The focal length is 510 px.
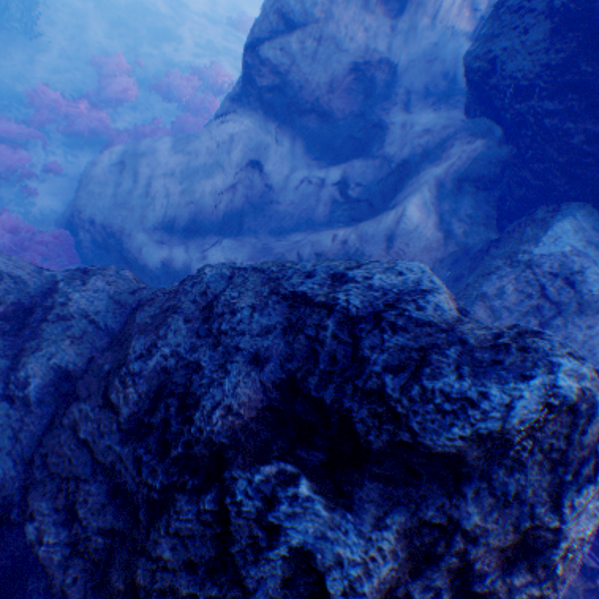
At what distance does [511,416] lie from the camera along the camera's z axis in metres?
2.24

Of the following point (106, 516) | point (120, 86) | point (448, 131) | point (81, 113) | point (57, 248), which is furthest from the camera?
point (120, 86)

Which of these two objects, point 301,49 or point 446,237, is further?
point 301,49

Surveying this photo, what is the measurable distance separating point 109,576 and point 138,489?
530mm

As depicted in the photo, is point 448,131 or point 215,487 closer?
point 215,487

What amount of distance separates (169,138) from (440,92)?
5.06m

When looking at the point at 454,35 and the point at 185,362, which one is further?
the point at 454,35

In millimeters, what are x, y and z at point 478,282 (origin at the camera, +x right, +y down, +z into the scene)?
(1929, -204, 6057)

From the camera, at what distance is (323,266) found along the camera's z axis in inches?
132

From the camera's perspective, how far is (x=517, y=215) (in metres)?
7.38

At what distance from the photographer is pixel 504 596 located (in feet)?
8.35

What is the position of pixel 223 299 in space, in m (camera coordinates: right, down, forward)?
(-0.52, 0.00, 3.32)

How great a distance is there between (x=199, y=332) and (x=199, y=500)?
110 cm

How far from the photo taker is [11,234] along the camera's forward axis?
10.0m

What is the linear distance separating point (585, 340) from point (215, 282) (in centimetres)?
406

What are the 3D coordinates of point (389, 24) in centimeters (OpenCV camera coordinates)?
(145, -467, 885)

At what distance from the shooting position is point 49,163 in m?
12.2

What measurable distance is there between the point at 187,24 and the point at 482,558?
22532mm

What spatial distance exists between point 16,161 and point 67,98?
13.0ft

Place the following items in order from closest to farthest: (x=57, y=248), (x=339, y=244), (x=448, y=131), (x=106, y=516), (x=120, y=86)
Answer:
(x=106, y=516)
(x=339, y=244)
(x=448, y=131)
(x=57, y=248)
(x=120, y=86)

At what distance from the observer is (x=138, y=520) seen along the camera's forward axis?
2683mm

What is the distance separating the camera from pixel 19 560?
373 cm

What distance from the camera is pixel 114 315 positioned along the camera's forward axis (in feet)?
14.3
